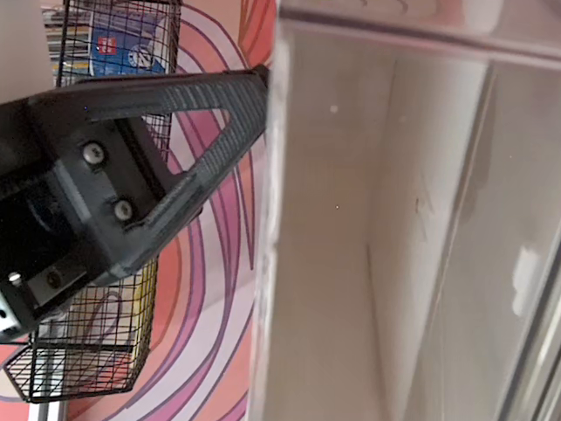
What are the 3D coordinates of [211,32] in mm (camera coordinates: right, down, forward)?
(-71, -183, 653)

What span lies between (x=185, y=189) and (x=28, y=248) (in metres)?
0.05

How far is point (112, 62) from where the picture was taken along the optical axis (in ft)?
1.80

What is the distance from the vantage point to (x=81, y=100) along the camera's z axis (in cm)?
20.8

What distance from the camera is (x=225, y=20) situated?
25.66 inches

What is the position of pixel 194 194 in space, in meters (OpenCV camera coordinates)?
(-0.028, -0.006, 0.214)

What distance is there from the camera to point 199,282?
2.222 feet

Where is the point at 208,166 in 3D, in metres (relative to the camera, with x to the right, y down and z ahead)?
(-0.023, -0.015, 0.211)

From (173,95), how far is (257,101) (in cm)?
2.8

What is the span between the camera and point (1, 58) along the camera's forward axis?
0.23 metres

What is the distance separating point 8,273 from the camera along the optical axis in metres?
0.21

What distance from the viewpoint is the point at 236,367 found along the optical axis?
0.69m

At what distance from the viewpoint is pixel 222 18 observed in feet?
2.14

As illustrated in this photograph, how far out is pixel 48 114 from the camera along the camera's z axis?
0.21 metres
